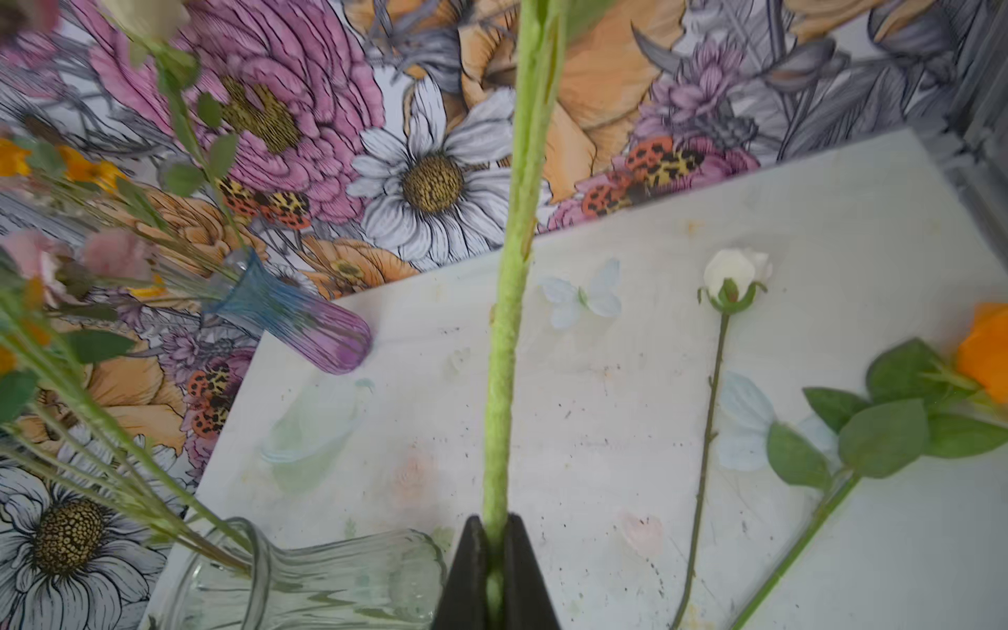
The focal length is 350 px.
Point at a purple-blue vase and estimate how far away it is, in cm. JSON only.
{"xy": [320, 329], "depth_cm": 56.0}
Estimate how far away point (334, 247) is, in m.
0.646
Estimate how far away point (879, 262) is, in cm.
31.6
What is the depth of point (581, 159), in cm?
44.7
